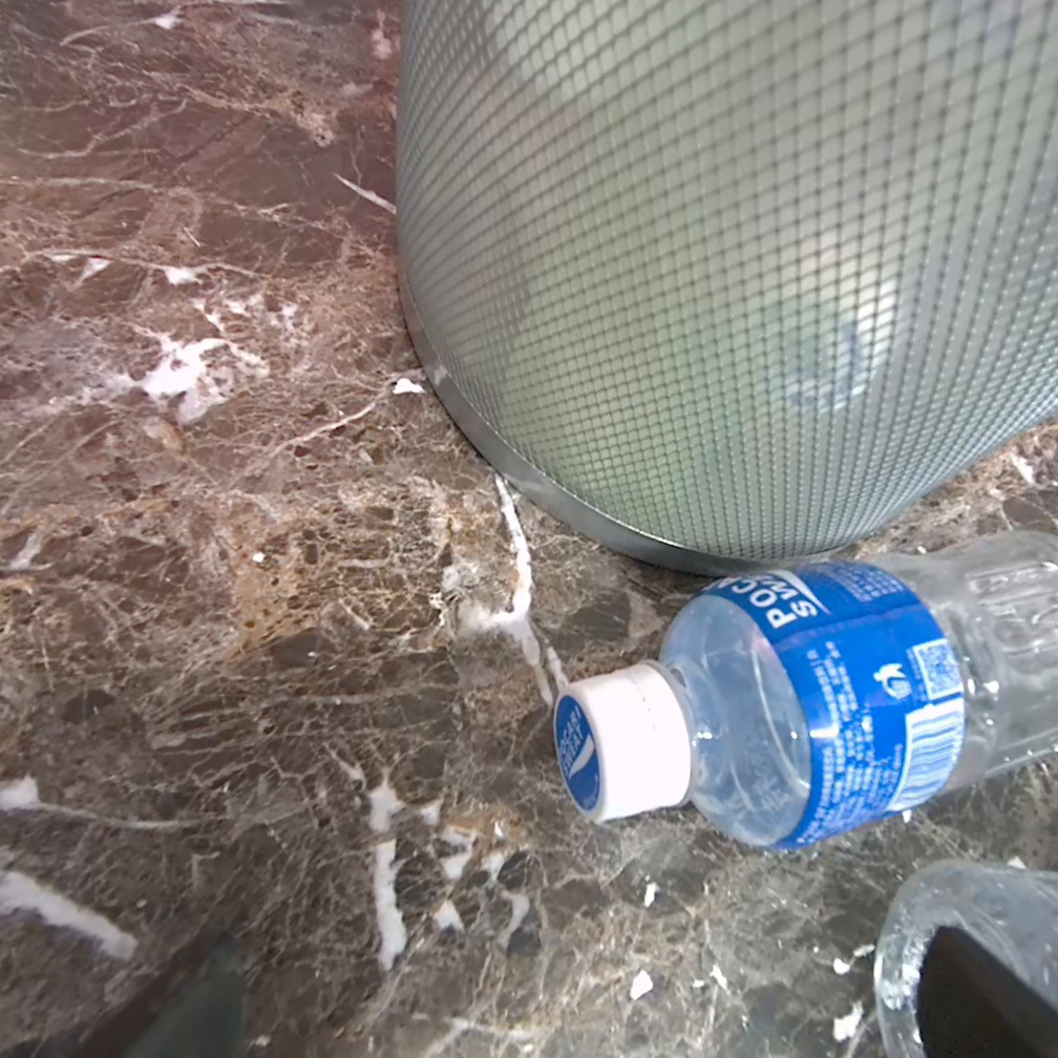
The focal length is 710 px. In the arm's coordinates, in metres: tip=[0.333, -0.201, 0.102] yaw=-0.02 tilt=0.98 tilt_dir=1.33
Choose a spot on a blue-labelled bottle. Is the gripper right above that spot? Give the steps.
Blue-labelled bottle: at (838, 692)
Going straight down, the gripper lands at: (456, 966)
Error right in the picture: about 0.069 m
Error up in the picture: about 0.048 m
Picture right, in the arm's axes = (cos(yaw), sin(yaw)) = (cos(-0.02), sin(-0.02)) = (1.000, -0.020)
Picture up, in the arm's axes = (-sin(yaw), cos(yaw)) = (0.020, 1.000)
Move = error right * picture right + error up * picture up = 0.069 * (1.000, -0.020) + 0.048 * (0.020, 1.000) = (0.070, 0.047) m
New position = tip + move = (0.333, -0.201) + (0.070, 0.047) = (0.403, -0.154) m
Distance to move = sqrt(0.070^2 + 0.047^2) = 0.084 m
Lined up (within 0.02 m)? 0.084 >= 0.02, so no
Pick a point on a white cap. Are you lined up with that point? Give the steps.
White cap: at (620, 718)
Going straight down, the gripper lands at: (456, 966)
Error right in the picture: about 0.024 m
Error up in the picture: about 0.044 m
Picture right, in the arm's axes = (cos(yaw), sin(yaw)) = (cos(-0.02), sin(-0.02)) = (1.000, -0.020)
Picture up, in the arm's axes = (-sin(yaw), cos(yaw)) = (0.020, 1.000)
Move = error right * picture right + error up * picture up = 0.024 * (1.000, -0.020) + 0.044 * (0.020, 1.000) = (0.025, 0.044) m
New position = tip + move = (0.333, -0.201) + (0.025, 0.044) = (0.358, -0.157) m
Distance to move = sqrt(0.025^2 + 0.044^2) = 0.051 m
Lined up (within 0.02 m)? 0.051 >= 0.02, so no
